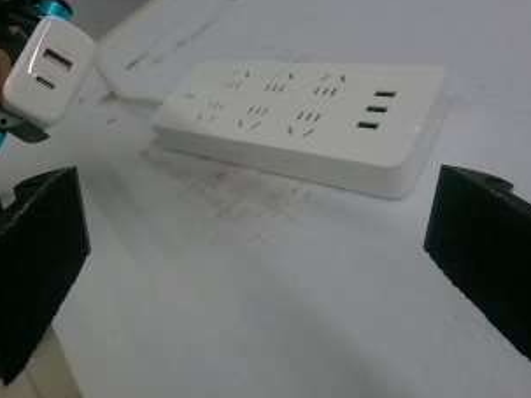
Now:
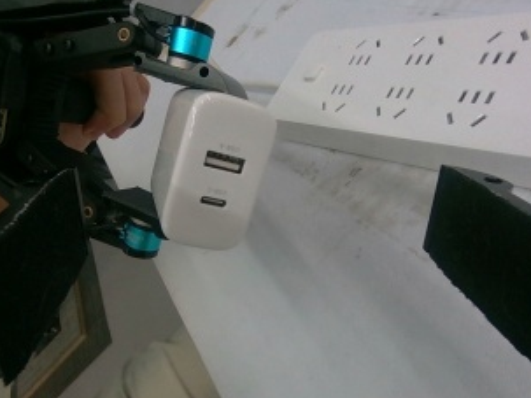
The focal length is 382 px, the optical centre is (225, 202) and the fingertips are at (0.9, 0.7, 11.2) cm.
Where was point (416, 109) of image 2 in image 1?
[267, 123]
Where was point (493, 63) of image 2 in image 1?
[322, 95]
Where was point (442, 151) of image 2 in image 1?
[283, 154]
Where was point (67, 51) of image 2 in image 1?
out of view
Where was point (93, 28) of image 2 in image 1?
out of view
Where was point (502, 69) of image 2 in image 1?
[327, 99]
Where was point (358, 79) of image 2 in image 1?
[228, 99]
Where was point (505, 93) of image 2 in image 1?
[327, 115]
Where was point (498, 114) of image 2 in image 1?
[321, 129]
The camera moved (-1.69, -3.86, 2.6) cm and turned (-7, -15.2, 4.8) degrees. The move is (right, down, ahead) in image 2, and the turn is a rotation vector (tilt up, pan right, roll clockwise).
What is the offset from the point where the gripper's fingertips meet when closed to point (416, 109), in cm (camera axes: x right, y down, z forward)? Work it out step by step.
In image 1: (267, 123)
Lens distortion: small
With the camera's turn undone = (267, 123) rotated by (7, 15.2, -4.8) degrees = (369, 57)
Disparity in y = 57 - 109 = -52 px
Pixels from centre = 57 - 202 = -145 px
Depth = (focal length · move down - pixels from centre · move ahead) / disparity = (382 · (-3.86) - (-145) · 2.6) / (-52) = (-1474.52 - (-377)) / (-52) = -1097.52 / (-52) = 21.1 cm
Right of the camera = (x - centre x) · depth / focal length = (416 - 225) · 21.1 / 382 = 10.6 cm
Down from the camera = (y - centre y) · depth / focal length = (109 - 202) · 21.1 / 382 = -5.1 cm
From the fingertips = (right, down, depth) - fingertips = (10.6, -5.1, 21.1) - (0.9, 0.7, 11.2) = (9.7, -5.8, 9.9) cm
Would the fingertips close on that exact spot? no
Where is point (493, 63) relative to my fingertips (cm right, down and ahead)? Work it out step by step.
In image 1: (322, 95)
Lens distortion: small
With the camera's turn undone = (322, 95) rotated by (7, 15.2, -4.8) degrees = (435, 13)
Disparity in x = 435 - 493 = -58 px
Pixels from centre = 435 - 225 = 210 px
Depth = (focal length · move right - pixels from centre · move ahead) / disparity = (382 · (-1.69) - 210 · 2.6) / (-58) = (-645.58 - 546) / (-58) = -1191.58 / (-58) = 20.5 cm
Right of the camera = (x - centre x) · depth / focal length = (493 - 225) · 20.5 / 382 = 14.4 cm
Down from the camera = (y - centre y) · depth / focal length = (63 - 202) · 20.5 / 382 = -7.5 cm
From the fingertips = (right, down, depth) - fingertips = (14.4, -7.5, 20.5) - (0.9, 0.7, 11.2) = (13.5, -8.2, 9.3) cm
Would the fingertips close on that exact spot? no
